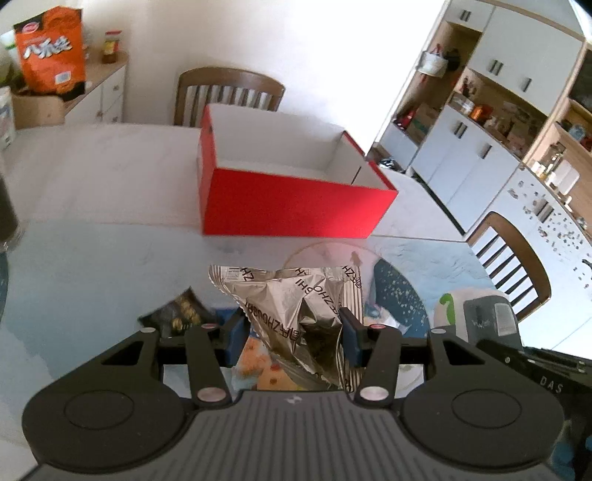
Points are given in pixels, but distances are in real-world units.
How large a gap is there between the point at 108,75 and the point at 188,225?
0.764 metres

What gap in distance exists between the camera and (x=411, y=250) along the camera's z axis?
1.659 ft

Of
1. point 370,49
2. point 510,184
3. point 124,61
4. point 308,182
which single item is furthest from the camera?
point 510,184

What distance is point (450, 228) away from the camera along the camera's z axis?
0.647 m

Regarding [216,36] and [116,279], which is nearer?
[116,279]

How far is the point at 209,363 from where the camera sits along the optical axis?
0.074 meters

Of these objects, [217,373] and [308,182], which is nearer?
[217,373]

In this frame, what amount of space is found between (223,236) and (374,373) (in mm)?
327

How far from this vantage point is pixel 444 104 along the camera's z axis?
2.153 metres

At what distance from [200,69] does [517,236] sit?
139.9 centimetres

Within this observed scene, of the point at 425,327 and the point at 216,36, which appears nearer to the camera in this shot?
the point at 425,327

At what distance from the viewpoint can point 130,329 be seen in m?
0.239

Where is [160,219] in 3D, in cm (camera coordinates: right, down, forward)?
(-18.4, -3.8, 35.1)

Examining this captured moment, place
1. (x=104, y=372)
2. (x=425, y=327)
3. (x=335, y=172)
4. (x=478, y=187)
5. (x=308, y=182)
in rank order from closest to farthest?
(x=104, y=372) < (x=308, y=182) < (x=425, y=327) < (x=335, y=172) < (x=478, y=187)

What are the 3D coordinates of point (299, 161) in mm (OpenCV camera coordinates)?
(14, -176, 554)

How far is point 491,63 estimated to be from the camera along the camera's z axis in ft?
5.061

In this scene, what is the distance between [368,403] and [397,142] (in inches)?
127.03

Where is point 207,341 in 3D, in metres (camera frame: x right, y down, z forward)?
(-0.030, 0.033, 0.089)

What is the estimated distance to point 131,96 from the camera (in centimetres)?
91.8

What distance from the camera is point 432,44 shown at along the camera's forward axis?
6.996 feet

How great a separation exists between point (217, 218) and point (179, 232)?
0.058 meters

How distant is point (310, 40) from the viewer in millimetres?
944

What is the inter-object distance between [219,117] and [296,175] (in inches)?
7.54
